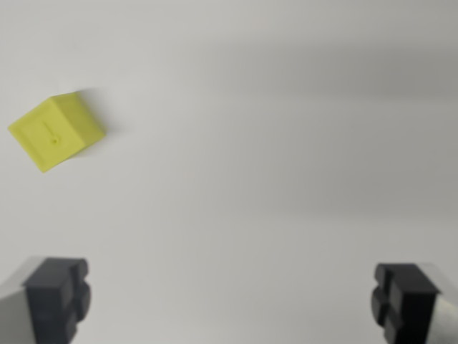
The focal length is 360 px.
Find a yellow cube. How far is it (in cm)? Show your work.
Location: (57, 132)
Endpoints: (26, 152), (90, 108)
Apparent size = sqrt((90 - 26)^2 + (152 - 108)^2) = 78 px
Physical size ≈ 7.7 cm
Distance from the camera = focal length * physical size / apparent size = 360 * 7.7 / 78 = 35.5 cm
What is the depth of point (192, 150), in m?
0.40
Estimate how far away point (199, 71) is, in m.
0.38
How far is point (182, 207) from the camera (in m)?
0.42
